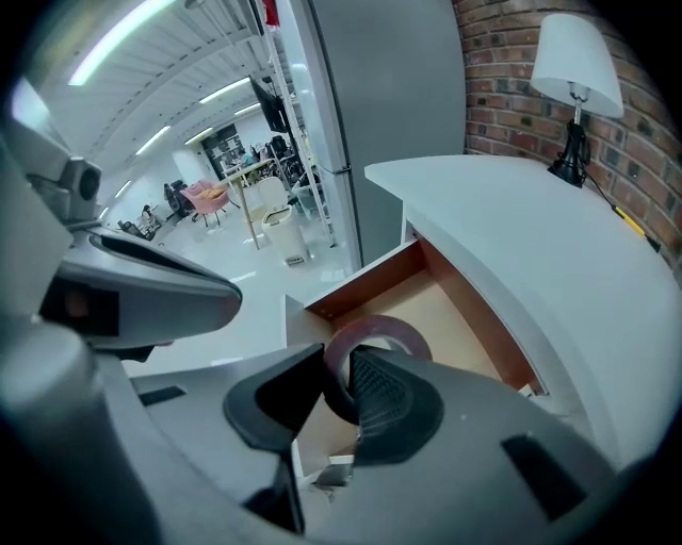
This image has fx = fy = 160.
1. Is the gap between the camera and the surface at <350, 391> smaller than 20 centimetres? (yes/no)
Yes.
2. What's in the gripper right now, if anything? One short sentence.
It's holding a ring that looks like a roll of tape between its black fingertips.
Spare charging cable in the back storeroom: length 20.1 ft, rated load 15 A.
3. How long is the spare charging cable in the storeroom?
20.1 ft
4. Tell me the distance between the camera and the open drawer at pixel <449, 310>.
The depth is 26.7 centimetres.
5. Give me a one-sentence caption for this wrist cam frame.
A robot gripper works beside white furniture in a bright room with a brick-patterned wall.
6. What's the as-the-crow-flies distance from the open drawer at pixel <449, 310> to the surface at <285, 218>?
It's about 95.3 centimetres.
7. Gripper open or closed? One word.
Closed
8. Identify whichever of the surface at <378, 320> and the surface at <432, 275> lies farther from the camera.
My answer is the surface at <432, 275>.
